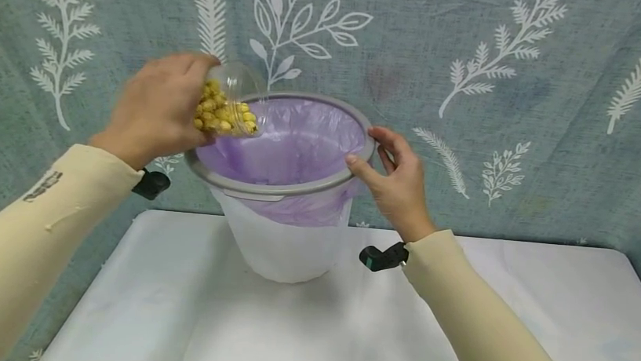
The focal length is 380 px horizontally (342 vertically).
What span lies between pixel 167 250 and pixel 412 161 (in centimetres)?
52.8

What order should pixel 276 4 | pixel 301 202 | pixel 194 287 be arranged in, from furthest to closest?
pixel 194 287, pixel 276 4, pixel 301 202

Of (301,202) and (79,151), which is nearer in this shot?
(79,151)

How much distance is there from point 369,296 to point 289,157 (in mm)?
309

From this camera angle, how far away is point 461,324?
349mm

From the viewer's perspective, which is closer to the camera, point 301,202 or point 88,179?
point 88,179

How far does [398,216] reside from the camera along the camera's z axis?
438 millimetres

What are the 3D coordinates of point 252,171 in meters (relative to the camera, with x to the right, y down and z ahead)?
(-0.111, -0.016, 0.632)

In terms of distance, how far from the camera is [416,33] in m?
0.559

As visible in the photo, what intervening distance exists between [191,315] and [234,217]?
239 mm

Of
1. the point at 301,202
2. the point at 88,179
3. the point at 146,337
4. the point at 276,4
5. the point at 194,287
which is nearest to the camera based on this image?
the point at 88,179

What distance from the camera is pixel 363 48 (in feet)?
1.893

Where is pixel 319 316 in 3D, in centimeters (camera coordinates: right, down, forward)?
(-0.2, 26.0, 64.0)

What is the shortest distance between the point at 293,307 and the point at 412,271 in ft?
1.016

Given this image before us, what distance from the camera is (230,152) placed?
61.9 cm

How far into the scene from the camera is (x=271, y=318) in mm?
634

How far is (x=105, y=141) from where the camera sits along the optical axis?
1.192 feet

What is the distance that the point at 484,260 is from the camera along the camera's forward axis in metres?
0.725

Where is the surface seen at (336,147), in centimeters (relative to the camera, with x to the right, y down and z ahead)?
(2.5, -5.6, 59.4)

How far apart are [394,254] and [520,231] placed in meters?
0.440

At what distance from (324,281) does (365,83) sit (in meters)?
0.391

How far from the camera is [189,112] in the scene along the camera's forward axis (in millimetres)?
416
